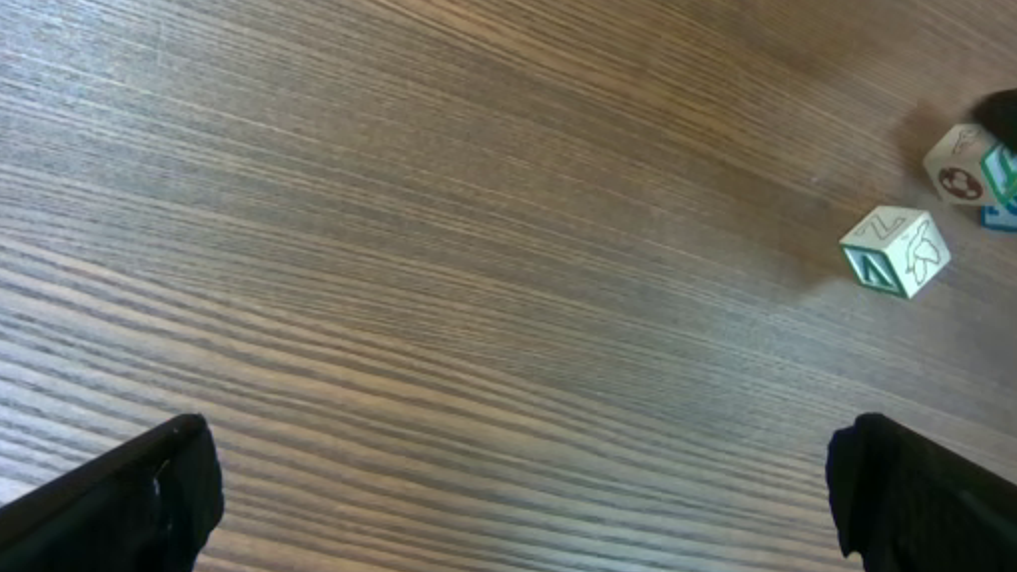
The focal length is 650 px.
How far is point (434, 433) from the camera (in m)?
0.266
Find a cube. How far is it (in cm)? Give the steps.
Position in the image: (896, 249)
Endpoints: (862, 280), (932, 218)
Size in the image = sqrt((932 - 862)^2 + (280 - 218)^2) = 94 px
True size: about 4.2 cm
Distance = focal length * true size / size in the image = 650 * 4.2 / 94 = 29.0 cm
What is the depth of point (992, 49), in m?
0.336
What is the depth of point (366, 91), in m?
0.245
